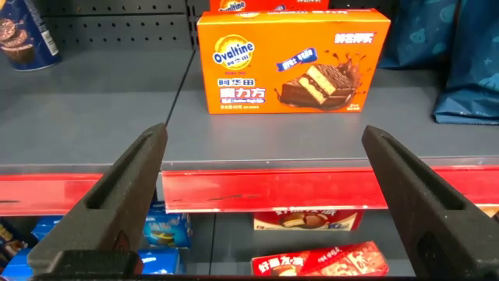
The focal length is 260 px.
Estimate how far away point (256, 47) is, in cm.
25.2
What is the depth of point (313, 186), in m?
0.239
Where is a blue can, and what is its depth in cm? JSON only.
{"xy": [28, 47], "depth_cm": 37.5}
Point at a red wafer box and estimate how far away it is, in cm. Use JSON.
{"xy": [355, 260], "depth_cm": 47.8}
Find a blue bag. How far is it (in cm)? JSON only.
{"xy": [468, 100], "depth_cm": 27.2}
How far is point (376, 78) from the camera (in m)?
0.364
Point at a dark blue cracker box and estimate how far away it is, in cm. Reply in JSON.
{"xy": [161, 261], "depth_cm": 46.7}
